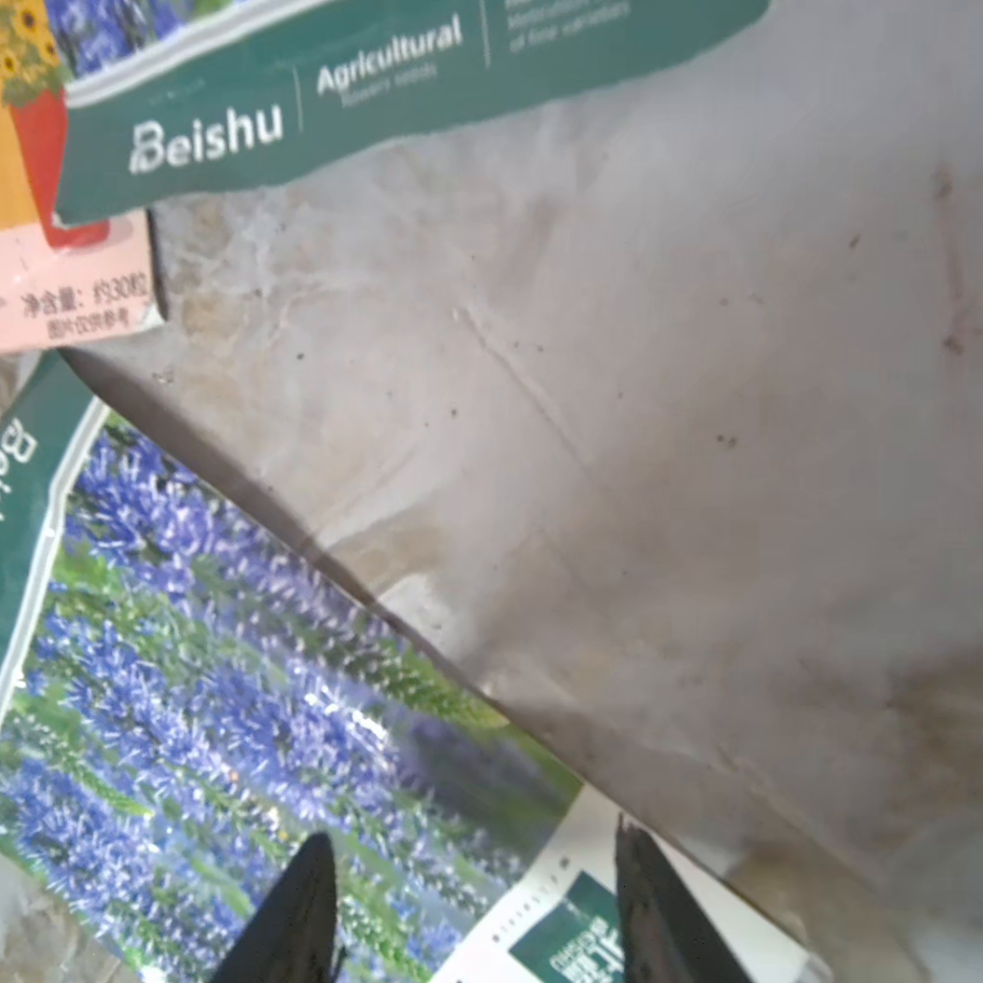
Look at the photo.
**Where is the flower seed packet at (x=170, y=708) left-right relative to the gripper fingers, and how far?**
6.3 cm left

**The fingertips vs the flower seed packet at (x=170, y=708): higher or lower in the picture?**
lower

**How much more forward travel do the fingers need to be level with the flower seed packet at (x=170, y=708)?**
about 3.4 cm

